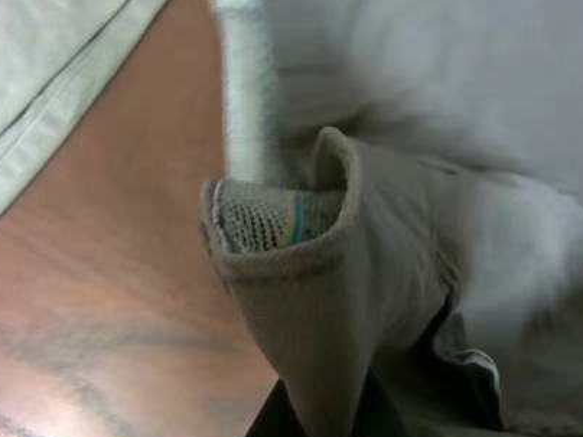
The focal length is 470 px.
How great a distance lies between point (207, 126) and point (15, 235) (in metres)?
0.12

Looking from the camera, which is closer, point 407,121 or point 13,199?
point 13,199

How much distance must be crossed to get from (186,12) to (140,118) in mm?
78

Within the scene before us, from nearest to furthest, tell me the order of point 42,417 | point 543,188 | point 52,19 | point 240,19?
1. point 42,417
2. point 52,19
3. point 240,19
4. point 543,188

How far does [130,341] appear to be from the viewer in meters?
0.26

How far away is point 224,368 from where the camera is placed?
26.5 cm

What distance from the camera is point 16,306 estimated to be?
9.77 inches

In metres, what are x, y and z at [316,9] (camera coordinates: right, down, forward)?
(0.018, -0.146, 0.323)

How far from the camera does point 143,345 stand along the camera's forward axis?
0.847ft

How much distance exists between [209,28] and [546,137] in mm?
261

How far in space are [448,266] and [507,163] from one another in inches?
4.18

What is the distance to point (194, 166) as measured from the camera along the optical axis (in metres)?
0.28

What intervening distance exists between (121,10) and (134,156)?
8.8cm

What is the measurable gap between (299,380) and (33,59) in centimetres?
25.8

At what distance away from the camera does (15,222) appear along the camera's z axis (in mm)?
255

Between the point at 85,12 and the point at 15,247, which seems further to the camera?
the point at 85,12

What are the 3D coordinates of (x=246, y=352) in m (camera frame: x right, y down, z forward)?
(-0.025, 0.076, 0.269)

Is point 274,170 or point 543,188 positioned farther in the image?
point 543,188

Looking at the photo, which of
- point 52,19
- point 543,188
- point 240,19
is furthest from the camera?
point 543,188

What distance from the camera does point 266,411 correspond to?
0.07 metres

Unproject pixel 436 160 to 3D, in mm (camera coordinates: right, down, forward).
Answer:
(103, -41, 323)

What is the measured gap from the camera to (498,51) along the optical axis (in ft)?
1.15

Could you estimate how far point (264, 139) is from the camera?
0.29 m
